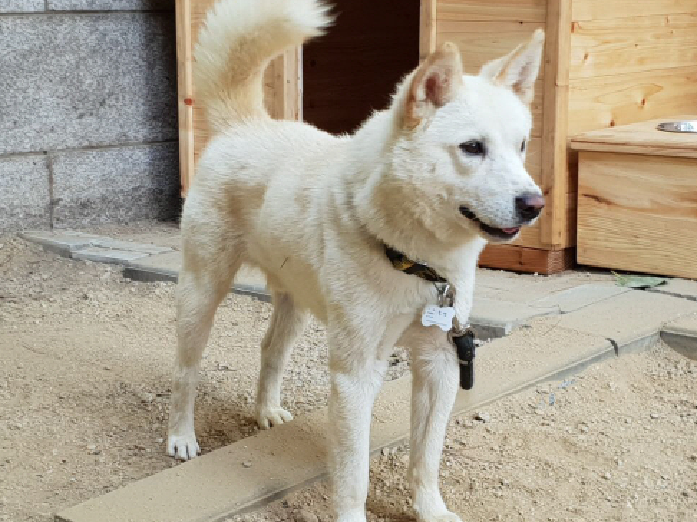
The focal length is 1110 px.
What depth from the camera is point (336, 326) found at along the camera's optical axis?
2731 millimetres

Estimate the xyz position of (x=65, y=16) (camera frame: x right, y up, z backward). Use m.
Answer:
(-1.47, 1.27, -5.82)

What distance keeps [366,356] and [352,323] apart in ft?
0.29

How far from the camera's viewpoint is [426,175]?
2.51 metres

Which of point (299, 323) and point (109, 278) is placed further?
point (109, 278)

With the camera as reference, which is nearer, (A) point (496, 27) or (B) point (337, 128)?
(A) point (496, 27)

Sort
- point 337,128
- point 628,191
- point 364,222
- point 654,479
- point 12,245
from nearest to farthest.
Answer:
1. point 364,222
2. point 654,479
3. point 628,191
4. point 12,245
5. point 337,128

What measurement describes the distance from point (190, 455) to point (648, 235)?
2367 mm

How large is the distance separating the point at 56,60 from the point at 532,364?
3244 mm

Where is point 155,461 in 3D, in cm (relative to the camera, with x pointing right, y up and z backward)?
(-59, -61, -339)

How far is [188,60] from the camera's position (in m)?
6.00

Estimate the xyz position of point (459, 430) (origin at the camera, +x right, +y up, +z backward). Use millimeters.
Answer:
(348, -533, -3479)

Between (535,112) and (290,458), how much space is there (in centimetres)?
229

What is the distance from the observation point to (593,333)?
4.10m

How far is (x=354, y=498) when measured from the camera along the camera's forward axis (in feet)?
8.96

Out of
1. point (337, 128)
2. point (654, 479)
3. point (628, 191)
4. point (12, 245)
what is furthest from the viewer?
point (337, 128)

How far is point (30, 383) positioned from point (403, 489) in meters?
1.53

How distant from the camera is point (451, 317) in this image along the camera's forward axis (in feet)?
8.81

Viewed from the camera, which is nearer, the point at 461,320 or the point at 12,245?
the point at 461,320

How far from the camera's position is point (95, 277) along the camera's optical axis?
528 cm

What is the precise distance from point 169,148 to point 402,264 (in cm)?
399

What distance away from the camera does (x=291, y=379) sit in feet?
13.4

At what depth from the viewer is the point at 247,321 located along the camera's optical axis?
471 cm
